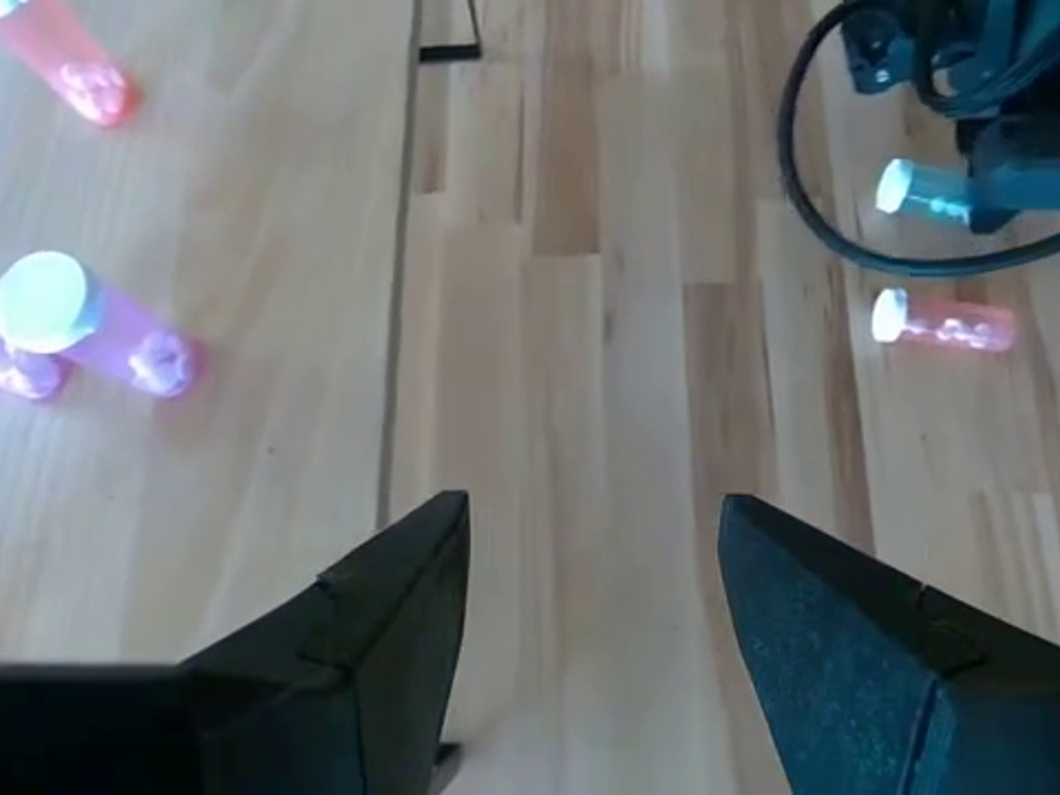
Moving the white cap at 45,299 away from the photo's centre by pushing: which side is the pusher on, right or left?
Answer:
right
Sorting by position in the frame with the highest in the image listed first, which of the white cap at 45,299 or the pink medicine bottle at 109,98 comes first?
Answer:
the pink medicine bottle
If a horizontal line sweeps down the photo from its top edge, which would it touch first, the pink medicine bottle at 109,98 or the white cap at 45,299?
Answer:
the pink medicine bottle
